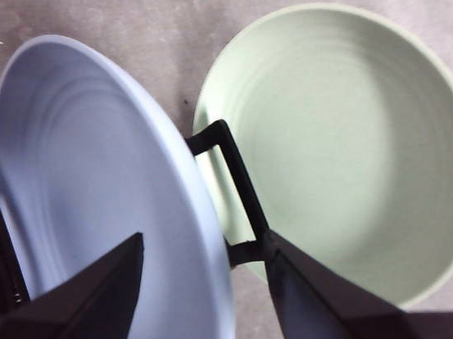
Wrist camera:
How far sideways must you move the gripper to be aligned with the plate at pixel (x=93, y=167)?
59 millimeters left
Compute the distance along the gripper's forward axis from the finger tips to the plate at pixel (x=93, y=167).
approx. 72 millimeters
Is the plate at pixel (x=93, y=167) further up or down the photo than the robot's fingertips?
up
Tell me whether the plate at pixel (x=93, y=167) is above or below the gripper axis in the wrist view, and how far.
2 millimeters up
